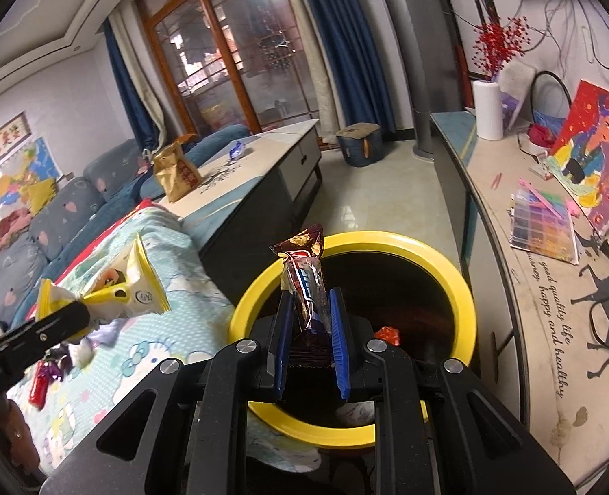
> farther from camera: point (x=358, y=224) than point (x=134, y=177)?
No
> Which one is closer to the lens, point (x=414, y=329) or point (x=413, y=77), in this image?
Point (x=414, y=329)
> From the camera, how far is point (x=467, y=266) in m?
Approx. 0.618 meters
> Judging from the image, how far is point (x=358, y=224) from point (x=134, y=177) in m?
Approx. 2.549 meters
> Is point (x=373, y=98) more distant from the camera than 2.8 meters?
No
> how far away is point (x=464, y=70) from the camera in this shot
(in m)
Approx. 1.055 meters
